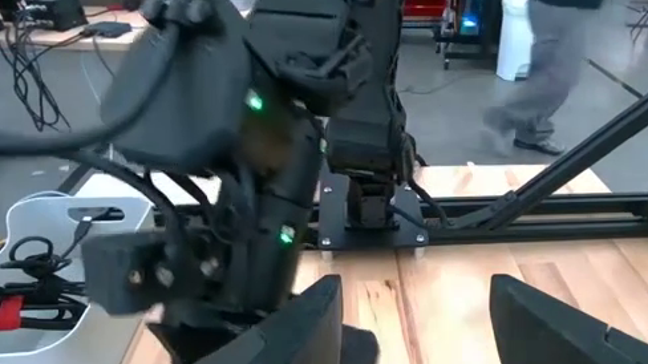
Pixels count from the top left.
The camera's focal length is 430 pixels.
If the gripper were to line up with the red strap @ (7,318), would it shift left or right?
left

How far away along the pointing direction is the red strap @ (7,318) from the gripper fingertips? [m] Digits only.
0.211

